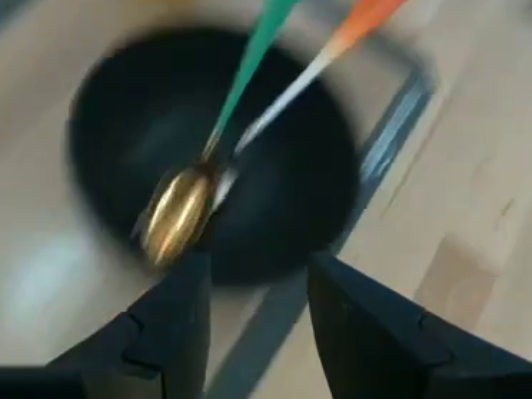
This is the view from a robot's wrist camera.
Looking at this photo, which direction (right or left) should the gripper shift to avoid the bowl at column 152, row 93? Right
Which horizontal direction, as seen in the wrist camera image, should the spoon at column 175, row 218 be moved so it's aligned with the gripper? Right
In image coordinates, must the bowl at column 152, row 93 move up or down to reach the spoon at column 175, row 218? Down
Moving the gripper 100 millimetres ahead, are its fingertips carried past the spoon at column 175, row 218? No
